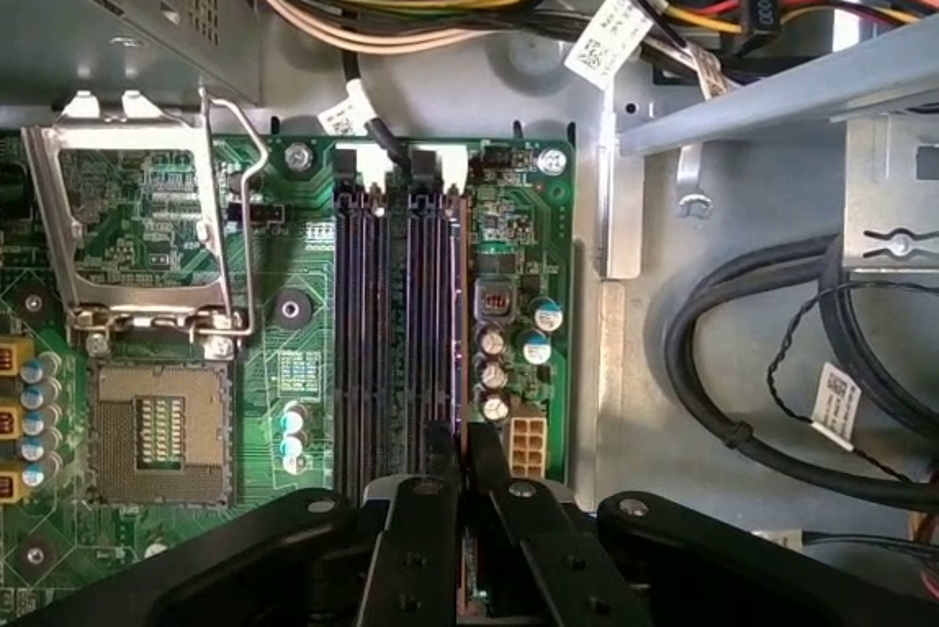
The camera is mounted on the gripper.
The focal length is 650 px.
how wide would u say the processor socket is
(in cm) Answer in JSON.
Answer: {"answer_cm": 4.0}
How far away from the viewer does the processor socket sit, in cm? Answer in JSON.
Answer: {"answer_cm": 18.7}
